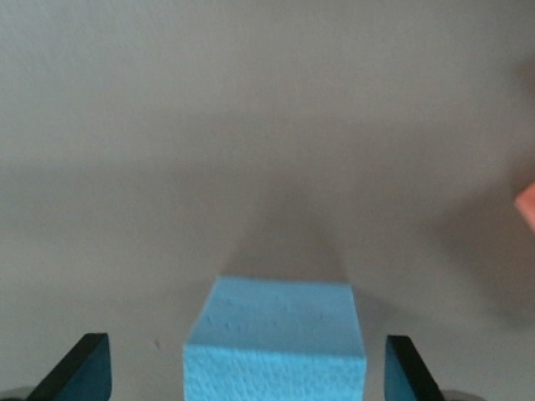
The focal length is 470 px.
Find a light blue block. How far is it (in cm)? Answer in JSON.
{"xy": [274, 351], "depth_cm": 14.7}
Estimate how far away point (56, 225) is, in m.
0.207
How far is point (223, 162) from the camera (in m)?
0.195
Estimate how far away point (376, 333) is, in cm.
20.5
